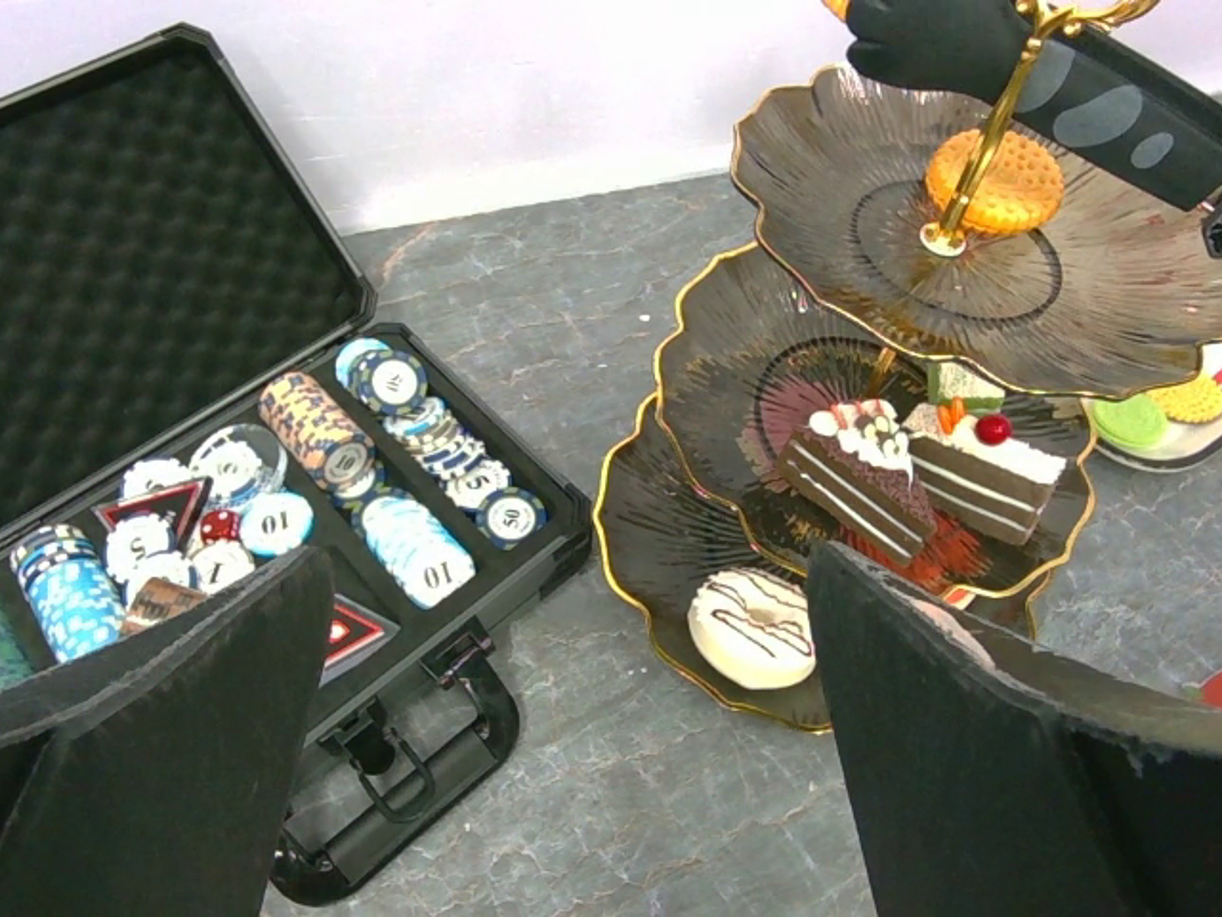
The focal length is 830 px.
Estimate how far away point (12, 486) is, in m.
0.475
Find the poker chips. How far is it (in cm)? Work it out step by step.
Location: (405, 537)
Edge pixels: (388, 571), (439, 523)
Size in pixels = √((439 - 388)² + (571 - 523)²) = 70 px
Actual size ≈ 3.8 cm
Distance from the camera = focal length × actual size / size in pixels = 830 × 3.8 / 70 = 45.1 cm
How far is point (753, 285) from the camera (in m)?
0.399
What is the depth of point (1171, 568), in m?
0.473
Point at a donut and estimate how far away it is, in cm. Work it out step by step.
Location: (753, 629)
Edge pixels: (739, 570), (759, 689)
Size in pixels = √((759 - 739)² + (689 - 570)²) = 121 px
Actual size ≈ 6.1 cm
Distance from the camera = focal length × actual size / size in pixels = 830 × 6.1 / 121 = 41.8 cm
